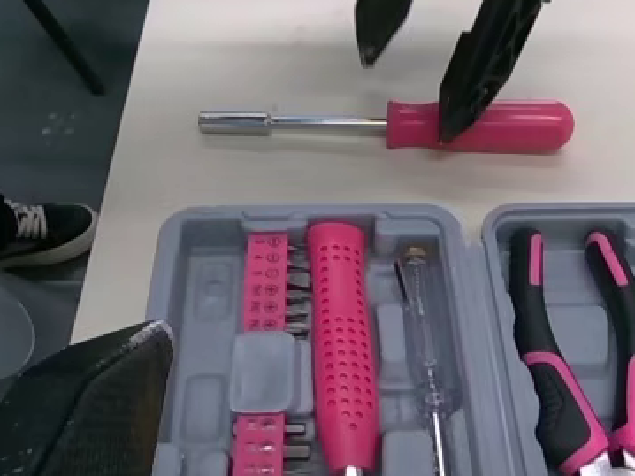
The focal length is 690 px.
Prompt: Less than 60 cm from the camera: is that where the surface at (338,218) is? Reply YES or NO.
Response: YES

